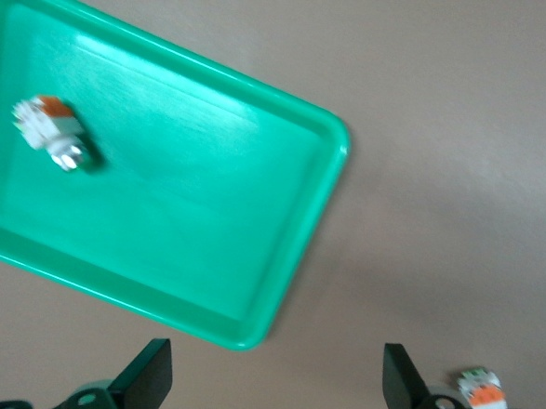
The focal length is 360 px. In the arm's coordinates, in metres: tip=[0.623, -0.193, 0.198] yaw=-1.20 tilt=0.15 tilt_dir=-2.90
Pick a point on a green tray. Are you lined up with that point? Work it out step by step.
Green tray: at (187, 230)
Going straight down, the gripper lands at: (293, 248)
Gap right in the image ≈ -0.106 m
Gap up in the image ≈ 0.013 m
Image right, in the arm's axes = (cos(yaw), sin(yaw)) = (cos(-1.20), sin(-1.20)) = (0.362, -0.932)
Image up, in the arm's axes = (-sin(yaw), cos(yaw)) = (0.932, 0.362)
Move = gap right × image right + gap up × image up = -0.106 × (0.362, -0.932) + 0.013 × (0.932, 0.362) = (-0.026, 0.103) m
New position = tip + move = (0.623, -0.193) + (-0.026, 0.103) = (0.597, -0.090) m
Length of the move = √((-0.026)² + 0.103²) = 0.106 m
Lined up (within 0.02 m)? 0.106 ≥ 0.02, so no
